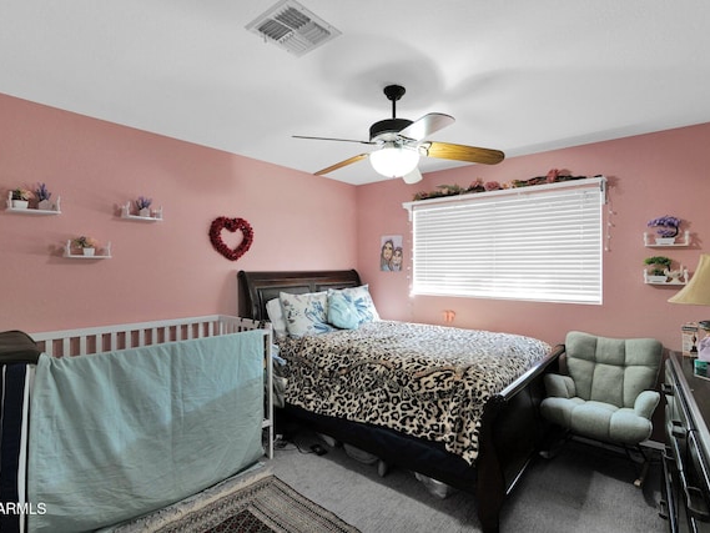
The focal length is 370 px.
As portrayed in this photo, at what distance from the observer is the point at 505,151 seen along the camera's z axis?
337 centimetres

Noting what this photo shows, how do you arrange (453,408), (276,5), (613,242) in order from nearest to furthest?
(276,5) < (453,408) < (613,242)

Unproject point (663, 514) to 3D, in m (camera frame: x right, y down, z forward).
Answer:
(1.73, 1.39, 2.06)

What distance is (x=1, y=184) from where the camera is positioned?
2.27m

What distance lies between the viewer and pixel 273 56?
74.0 inches

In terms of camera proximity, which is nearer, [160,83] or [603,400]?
[160,83]

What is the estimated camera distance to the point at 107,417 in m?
1.93

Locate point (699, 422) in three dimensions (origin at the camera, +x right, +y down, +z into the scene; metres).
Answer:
(1.26, 0.57, 1.34)

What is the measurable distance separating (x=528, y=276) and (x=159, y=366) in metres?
3.10

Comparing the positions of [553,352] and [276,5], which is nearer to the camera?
[276,5]

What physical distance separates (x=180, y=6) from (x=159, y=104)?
1.06m

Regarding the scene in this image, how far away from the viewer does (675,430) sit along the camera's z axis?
171cm

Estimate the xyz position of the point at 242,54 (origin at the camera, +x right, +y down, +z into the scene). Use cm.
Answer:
(-57, -107, 186)

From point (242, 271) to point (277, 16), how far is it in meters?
2.33

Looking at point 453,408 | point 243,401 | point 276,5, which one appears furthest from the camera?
point 243,401

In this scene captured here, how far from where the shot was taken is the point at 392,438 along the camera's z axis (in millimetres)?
2339

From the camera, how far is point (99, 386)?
1907mm

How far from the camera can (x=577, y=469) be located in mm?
2587

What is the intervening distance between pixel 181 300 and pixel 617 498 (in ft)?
11.1

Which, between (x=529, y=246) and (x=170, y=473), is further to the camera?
(x=529, y=246)

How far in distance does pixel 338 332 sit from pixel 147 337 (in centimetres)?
153

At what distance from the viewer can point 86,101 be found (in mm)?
2380

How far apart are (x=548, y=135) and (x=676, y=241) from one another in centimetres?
123
